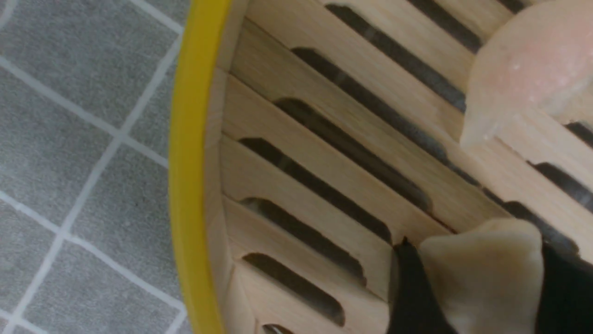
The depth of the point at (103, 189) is 14.2 cm.
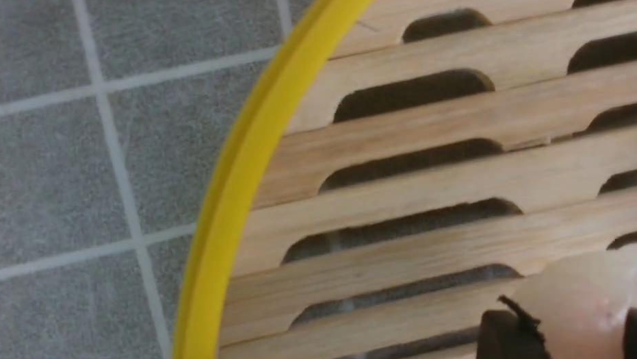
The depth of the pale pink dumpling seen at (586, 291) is 11.8 cm.
